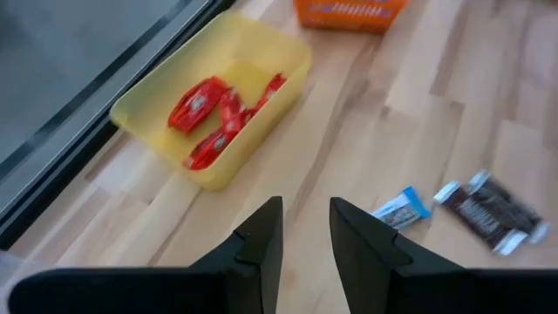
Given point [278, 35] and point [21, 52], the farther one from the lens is point [21, 52].
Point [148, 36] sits 1692 millimeters from the camera.
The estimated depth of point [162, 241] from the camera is 278 millimeters.
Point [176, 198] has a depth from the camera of 297 millimeters.
